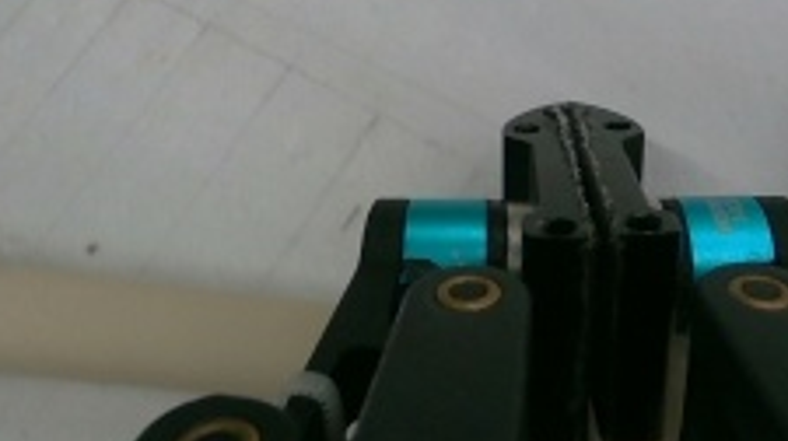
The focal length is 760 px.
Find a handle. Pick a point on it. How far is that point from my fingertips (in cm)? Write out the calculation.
Where the fingertips would meet: at (548, 185), depth ≈ 11.2 cm
Handle: at (8, 316), depth ≈ 11.9 cm
Forward = object depth − fingertip depth = 11.9 − 11.2 = 0.7 cm
Right of the fingertips ≈ -8.4 cm
Down from the fingertips ≈ 2.1 cm
Total distance = √(forward² + right² + down²) = √(0.7² + (-8.4)² + 2.1²) = 8.7 cm
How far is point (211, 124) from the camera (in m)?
0.129
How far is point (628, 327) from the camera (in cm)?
7.4
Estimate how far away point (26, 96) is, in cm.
13.9
